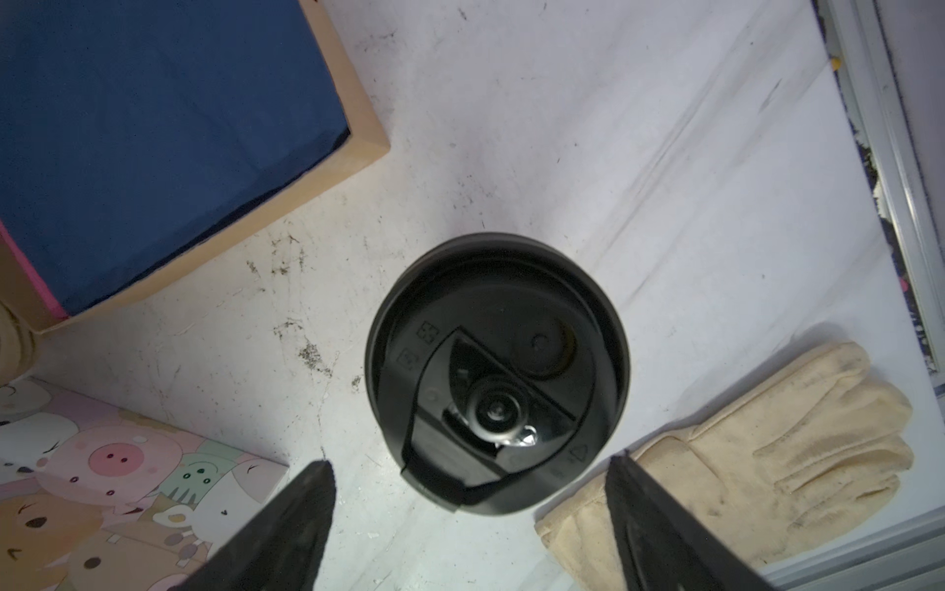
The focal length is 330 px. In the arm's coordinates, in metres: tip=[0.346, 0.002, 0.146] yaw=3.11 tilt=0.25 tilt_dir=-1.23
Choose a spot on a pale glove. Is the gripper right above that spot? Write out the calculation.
Pale glove: at (767, 435)
Going straight down, the gripper lands at: (466, 448)
Offset right in the image ≈ 0.187 m
Offset up in the image ≈ -0.068 m (measured in the arm's xy plane; from this camera angle, the point appears above the landing spot)
Image right, in the arm's axes = (cos(yaw), sin(yaw)) = (cos(3.11), sin(3.11)) = (-1.000, 0.032)
Image up, in the arm's axes = (-sin(yaw), cos(yaw)) = (-0.032, -1.000)
Move = offset right × image right + offset up × image up = 0.187 × (-1.000, 0.032) + (-0.068) × (-0.032, -1.000) = (-0.185, 0.074) m
Target = tip + move = (0.346, 0.002) + (-0.185, 0.074) = (0.161, 0.076) m
Distance to move = √((-0.185)² + 0.074²) = 0.199 m
Lined up (within 0.02 m)? 0.199 ≥ 0.02, so no
